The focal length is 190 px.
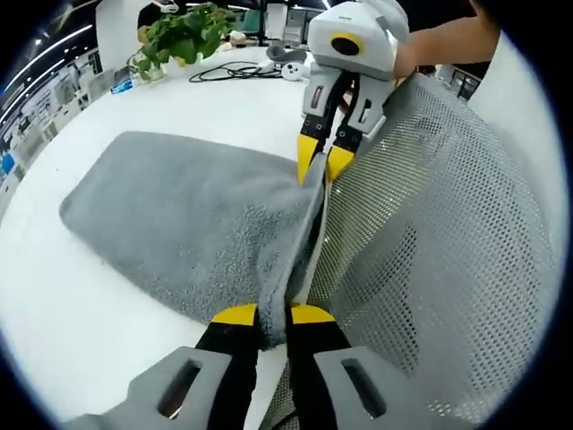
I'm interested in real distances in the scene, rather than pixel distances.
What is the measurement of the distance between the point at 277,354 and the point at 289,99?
42.9 centimetres

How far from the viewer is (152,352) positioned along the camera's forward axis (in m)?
0.097

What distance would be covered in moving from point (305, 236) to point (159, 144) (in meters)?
0.245

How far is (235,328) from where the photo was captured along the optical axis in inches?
3.03

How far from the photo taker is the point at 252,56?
699 millimetres

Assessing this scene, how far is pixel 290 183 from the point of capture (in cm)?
19.1

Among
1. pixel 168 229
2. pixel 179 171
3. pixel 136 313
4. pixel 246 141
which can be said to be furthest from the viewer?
pixel 246 141

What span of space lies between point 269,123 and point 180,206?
199mm

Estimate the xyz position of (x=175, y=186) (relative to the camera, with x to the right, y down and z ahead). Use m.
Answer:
(-0.118, -0.035, 0.184)

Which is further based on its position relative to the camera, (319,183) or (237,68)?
(237,68)

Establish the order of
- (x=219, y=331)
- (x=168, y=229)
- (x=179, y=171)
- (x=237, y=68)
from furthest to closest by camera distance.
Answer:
(x=237, y=68), (x=179, y=171), (x=168, y=229), (x=219, y=331)

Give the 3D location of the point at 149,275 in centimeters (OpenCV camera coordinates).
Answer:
(-11.3, 4.9, 12.9)

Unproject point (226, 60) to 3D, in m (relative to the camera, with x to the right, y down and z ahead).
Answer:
(-0.258, -0.741, 0.635)

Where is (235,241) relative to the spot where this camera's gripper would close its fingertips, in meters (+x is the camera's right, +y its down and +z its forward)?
(-0.035, -0.032, 0.027)

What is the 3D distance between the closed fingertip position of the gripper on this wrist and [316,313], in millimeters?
39

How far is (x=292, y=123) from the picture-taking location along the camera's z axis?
29.0cm

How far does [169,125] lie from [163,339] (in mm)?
325

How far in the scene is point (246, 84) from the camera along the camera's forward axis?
1.315ft

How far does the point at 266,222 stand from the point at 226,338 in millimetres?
105

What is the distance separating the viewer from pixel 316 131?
0.550 feet

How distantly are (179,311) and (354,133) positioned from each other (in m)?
0.213

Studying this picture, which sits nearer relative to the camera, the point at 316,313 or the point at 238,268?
the point at 316,313

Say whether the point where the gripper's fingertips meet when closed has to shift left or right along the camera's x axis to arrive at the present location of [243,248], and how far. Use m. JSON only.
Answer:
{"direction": "left", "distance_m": 0.028}

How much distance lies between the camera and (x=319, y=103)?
0.528 ft

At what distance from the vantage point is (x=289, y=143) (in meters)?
0.253

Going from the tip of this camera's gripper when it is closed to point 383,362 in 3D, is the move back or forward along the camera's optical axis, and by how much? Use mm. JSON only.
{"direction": "back", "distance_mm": 80}

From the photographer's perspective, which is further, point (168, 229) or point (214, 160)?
point (214, 160)
